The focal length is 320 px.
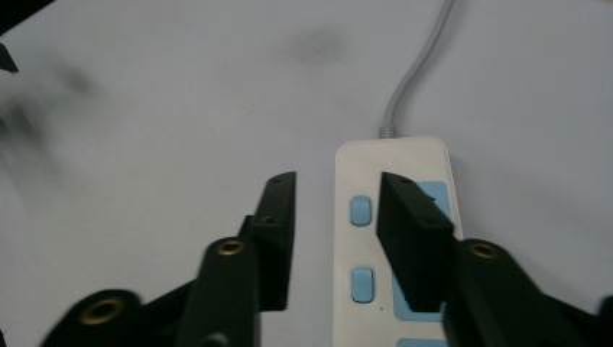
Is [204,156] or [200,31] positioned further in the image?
[200,31]

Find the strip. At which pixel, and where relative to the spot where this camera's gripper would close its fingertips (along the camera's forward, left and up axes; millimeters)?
(391,161), offset (83, -44, 14)

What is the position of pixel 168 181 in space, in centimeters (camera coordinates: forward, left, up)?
(26.3, 11.5, -0.7)

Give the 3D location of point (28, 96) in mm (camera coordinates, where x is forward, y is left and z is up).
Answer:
(370, 329, 91)

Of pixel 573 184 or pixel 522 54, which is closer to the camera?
pixel 573 184

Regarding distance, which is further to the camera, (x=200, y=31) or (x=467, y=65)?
(x=200, y=31)

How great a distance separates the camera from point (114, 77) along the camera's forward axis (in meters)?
0.348

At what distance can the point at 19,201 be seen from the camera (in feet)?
0.956

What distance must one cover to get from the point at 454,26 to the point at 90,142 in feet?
1.172

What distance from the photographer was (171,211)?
24.8 cm

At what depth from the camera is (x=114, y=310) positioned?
0.057 meters

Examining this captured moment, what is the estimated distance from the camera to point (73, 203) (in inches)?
10.86

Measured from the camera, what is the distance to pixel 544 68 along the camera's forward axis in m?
0.231

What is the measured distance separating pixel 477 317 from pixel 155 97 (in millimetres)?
336

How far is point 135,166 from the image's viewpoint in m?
0.279

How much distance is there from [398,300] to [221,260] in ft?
0.393

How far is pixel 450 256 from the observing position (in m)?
0.071
